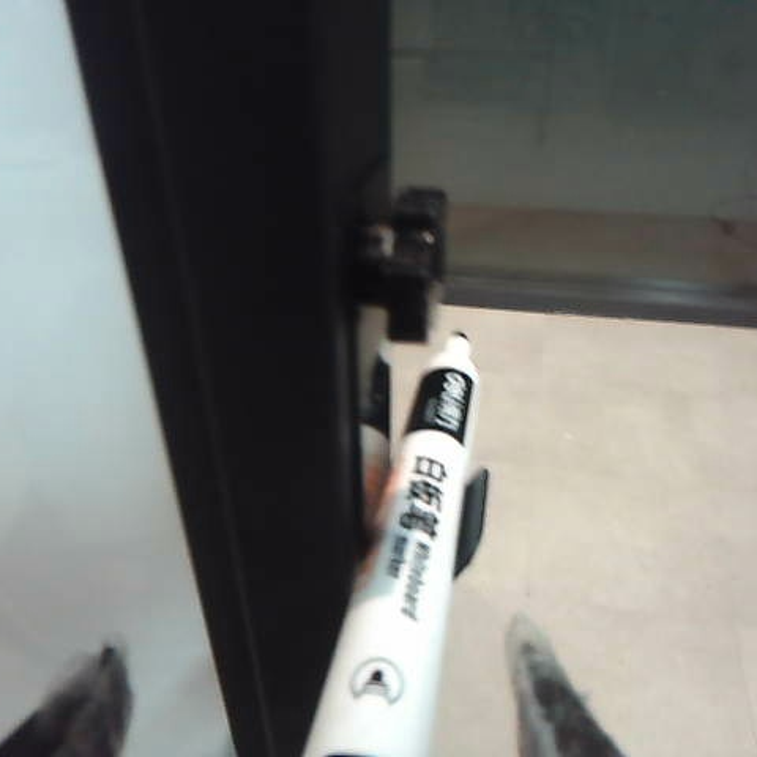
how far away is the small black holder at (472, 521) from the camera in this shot Around 135 mm
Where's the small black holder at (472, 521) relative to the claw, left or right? Right
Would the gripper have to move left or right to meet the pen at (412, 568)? Right
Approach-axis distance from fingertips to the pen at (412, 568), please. Around 16 mm
